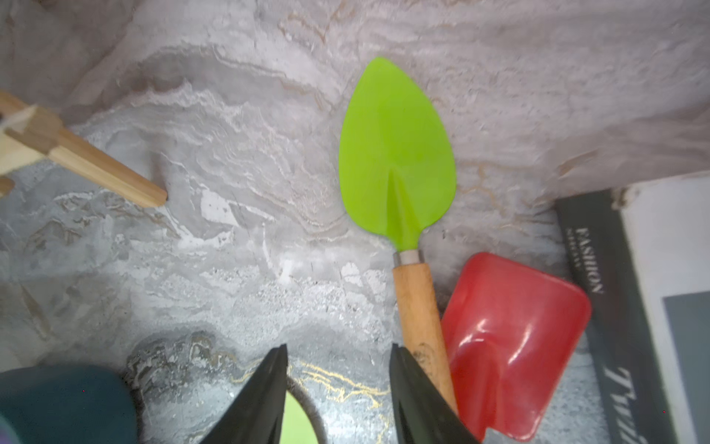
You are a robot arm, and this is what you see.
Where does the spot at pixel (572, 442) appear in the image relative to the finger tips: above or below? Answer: below
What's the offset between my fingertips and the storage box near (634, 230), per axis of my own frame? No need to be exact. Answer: right by 13 cm, up by 4 cm, forward by 3 cm
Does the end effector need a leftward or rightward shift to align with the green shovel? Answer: right
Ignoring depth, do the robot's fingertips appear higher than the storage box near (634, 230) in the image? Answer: no
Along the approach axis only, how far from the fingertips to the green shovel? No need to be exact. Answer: 9 cm
